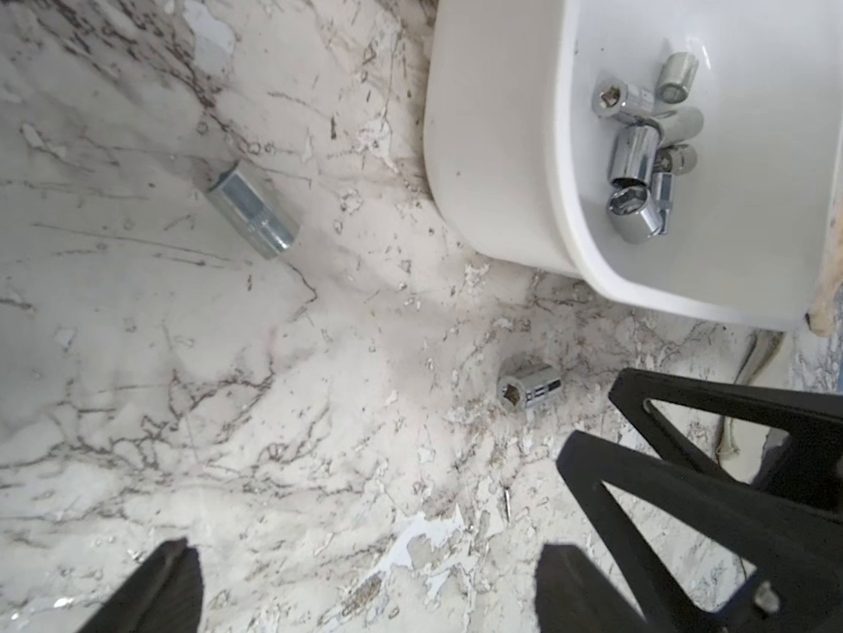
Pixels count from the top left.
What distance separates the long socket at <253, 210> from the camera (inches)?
5.3in.
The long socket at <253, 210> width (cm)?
1.4cm.
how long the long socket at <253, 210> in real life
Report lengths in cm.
2.6cm.
